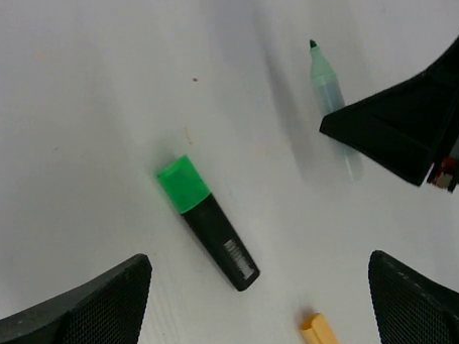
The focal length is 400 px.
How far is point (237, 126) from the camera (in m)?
0.315
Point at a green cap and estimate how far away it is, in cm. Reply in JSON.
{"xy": [180, 179], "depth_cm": 26.5}
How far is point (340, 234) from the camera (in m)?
0.368
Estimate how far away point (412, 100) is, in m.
0.233
